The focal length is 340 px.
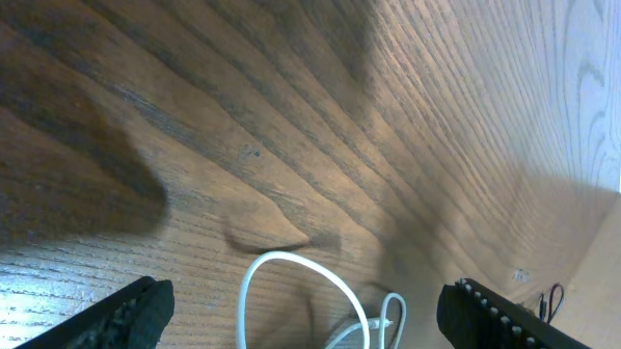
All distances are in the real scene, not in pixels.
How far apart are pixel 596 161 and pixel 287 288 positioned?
23.08 inches

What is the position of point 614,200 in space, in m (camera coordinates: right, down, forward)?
(0.725, 0.063, 0.803)

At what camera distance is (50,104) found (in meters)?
0.081

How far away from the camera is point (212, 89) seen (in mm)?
106

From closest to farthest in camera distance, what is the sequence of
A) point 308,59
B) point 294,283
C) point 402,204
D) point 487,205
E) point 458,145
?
point 308,59, point 294,283, point 402,204, point 458,145, point 487,205

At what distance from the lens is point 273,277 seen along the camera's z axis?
0.151 meters

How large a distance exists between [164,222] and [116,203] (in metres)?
0.017

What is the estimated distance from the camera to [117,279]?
0.106m

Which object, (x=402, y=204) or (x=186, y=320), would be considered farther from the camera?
(x=402, y=204)

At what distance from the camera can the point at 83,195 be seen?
0.092 m

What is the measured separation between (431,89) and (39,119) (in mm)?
167

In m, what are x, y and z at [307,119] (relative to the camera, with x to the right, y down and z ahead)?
(-0.001, -0.022, 0.134)

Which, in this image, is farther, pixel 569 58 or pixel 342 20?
pixel 569 58

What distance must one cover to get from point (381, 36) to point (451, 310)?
109mm

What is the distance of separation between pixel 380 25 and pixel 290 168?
0.071 m

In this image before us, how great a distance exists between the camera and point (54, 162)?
8.5 centimetres

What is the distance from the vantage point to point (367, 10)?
13.5 centimetres

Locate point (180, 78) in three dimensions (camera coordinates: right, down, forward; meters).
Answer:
(-0.038, -0.028, 0.098)

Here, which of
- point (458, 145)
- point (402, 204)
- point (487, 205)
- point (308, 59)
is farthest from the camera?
point (487, 205)

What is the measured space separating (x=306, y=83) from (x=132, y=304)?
91mm

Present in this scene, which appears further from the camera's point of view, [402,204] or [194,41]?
[402,204]

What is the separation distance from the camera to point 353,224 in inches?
6.94

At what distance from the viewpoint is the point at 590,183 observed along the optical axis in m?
0.548
